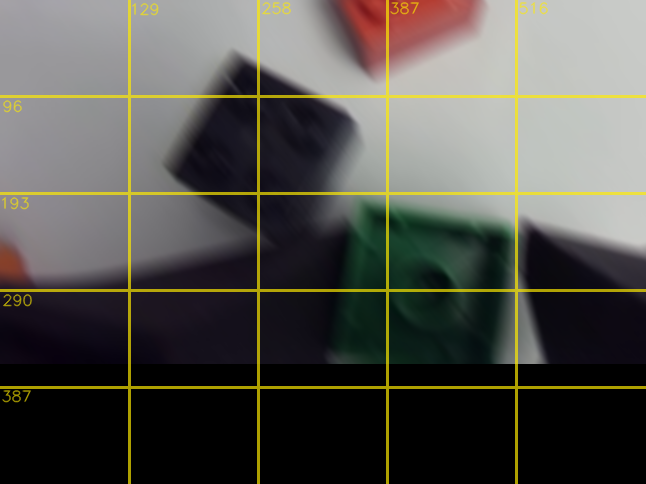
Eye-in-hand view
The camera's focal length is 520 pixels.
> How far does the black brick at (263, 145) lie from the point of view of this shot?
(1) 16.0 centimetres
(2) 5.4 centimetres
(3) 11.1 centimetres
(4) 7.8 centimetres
3
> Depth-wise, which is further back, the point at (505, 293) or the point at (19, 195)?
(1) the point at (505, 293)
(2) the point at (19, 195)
2
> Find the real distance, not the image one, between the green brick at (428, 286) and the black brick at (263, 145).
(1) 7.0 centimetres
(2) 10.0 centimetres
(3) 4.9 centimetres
3
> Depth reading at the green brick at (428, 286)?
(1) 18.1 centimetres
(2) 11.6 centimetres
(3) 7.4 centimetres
2
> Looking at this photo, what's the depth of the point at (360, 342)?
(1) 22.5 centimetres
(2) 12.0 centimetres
2
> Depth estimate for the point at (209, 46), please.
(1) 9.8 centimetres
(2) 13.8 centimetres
2
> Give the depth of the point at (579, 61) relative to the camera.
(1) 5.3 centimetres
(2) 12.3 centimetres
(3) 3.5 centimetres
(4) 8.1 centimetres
2
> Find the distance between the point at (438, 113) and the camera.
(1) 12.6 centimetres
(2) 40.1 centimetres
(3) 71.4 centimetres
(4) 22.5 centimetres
1
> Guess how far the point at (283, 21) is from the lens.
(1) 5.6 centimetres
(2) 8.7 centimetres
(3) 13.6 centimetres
3
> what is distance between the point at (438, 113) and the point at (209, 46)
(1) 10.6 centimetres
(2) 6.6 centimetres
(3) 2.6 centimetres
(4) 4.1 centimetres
2
